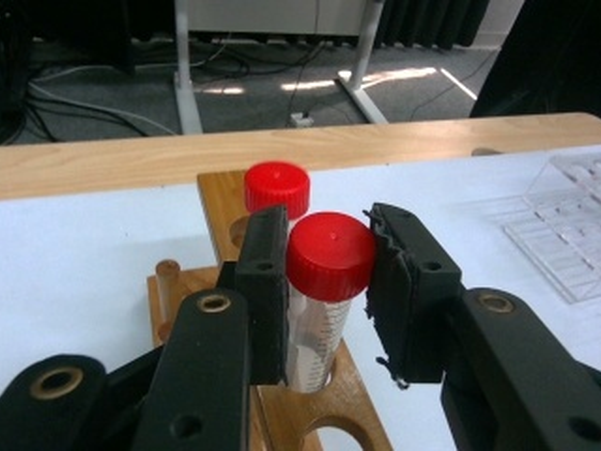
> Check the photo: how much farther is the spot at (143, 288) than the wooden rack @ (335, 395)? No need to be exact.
The depth of the spot at (143, 288) exceeds that of the wooden rack @ (335, 395) by 5 inches.
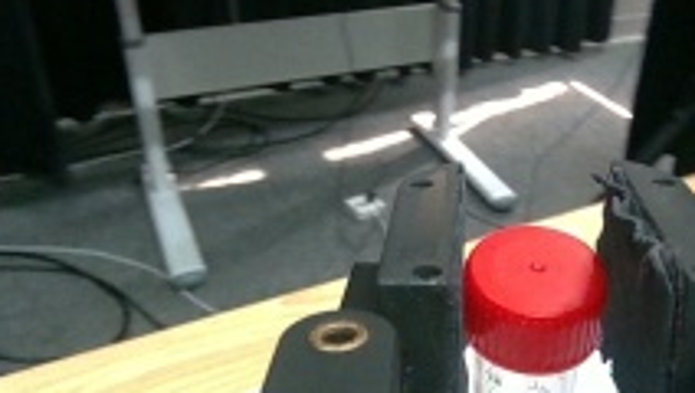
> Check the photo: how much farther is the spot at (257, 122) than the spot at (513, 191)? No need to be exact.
The depth of the spot at (257, 122) exceeds that of the spot at (513, 191) by 17 inches.
